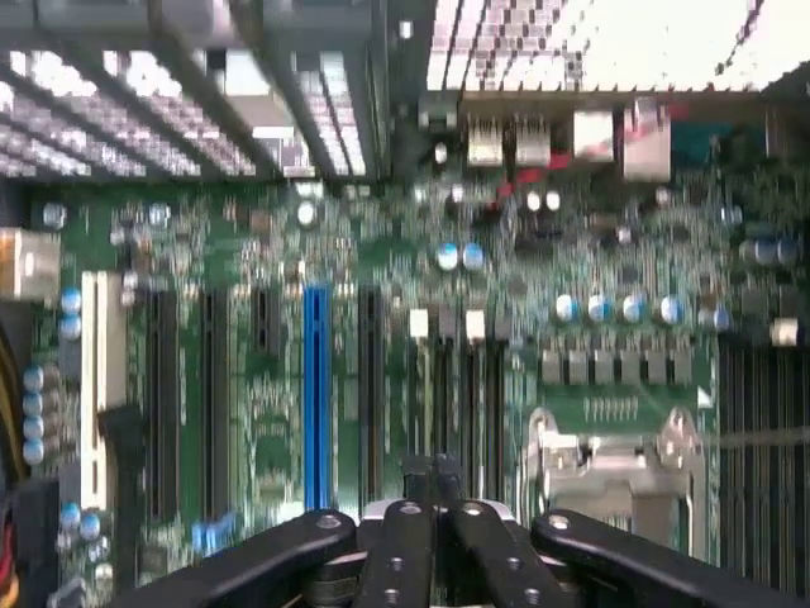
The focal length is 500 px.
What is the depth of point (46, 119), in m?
0.136
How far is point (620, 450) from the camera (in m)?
0.195
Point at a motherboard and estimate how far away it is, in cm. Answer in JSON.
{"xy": [287, 338], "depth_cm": 19.8}
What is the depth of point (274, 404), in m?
0.198
